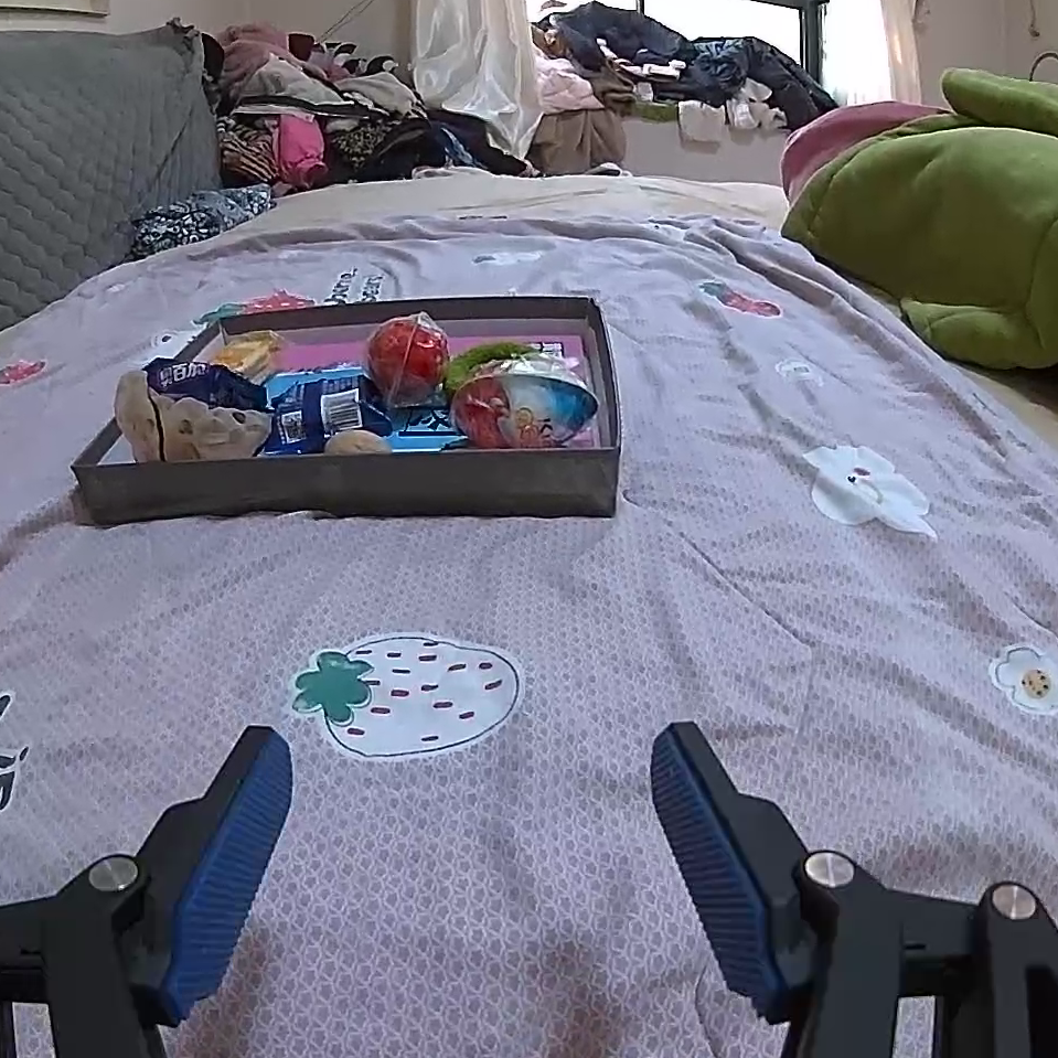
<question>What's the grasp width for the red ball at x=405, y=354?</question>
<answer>Around 1.9 in</answer>
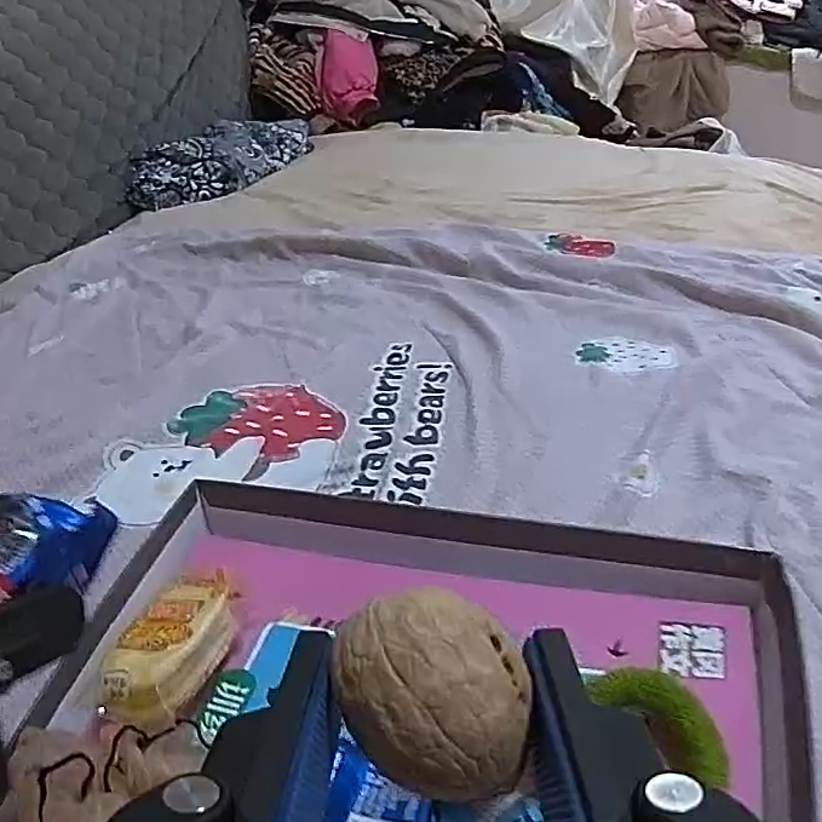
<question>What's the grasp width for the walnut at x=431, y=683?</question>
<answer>Around 1.0 in</answer>
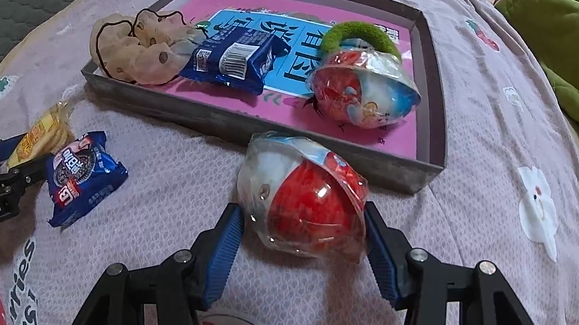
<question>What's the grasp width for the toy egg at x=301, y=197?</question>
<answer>Around 2.2 in</answer>
